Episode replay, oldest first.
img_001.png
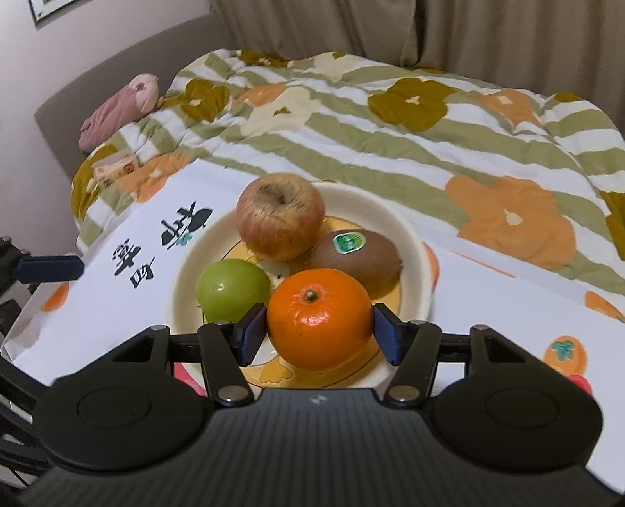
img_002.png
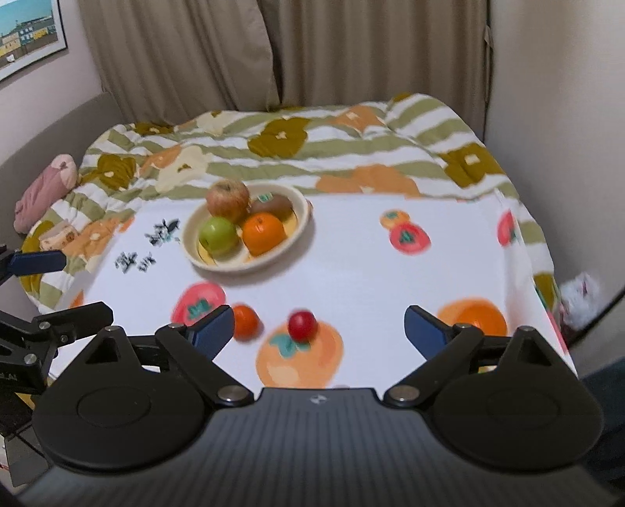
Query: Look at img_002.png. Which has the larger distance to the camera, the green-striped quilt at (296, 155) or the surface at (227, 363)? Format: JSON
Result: {"result": "green-striped quilt at (296, 155)"}
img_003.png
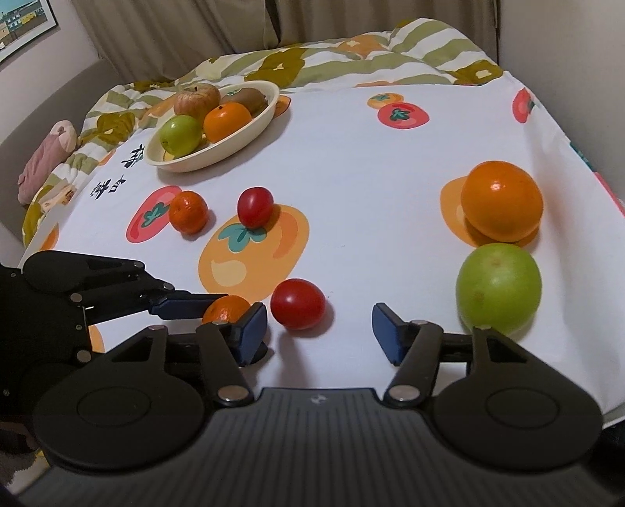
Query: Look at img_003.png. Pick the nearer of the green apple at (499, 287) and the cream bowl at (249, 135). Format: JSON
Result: {"result": "green apple"}
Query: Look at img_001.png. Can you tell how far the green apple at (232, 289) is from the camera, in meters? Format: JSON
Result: {"result_m": 0.182}
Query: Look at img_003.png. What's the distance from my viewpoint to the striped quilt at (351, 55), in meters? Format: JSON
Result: {"result_m": 0.833}
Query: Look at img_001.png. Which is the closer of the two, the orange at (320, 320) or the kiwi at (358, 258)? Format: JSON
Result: {"result": "orange"}
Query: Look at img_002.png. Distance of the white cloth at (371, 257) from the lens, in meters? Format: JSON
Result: {"result_m": 0.385}
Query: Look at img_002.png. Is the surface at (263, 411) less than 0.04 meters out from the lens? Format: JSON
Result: {"result": false}
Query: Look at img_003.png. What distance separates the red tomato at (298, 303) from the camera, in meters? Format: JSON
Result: {"result_m": 0.164}
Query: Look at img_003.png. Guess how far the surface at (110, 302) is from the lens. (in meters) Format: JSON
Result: {"result_m": 0.129}
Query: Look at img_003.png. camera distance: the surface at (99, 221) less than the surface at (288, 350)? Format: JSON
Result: {"result": false}
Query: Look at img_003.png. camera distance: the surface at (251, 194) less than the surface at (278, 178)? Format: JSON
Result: {"result": true}
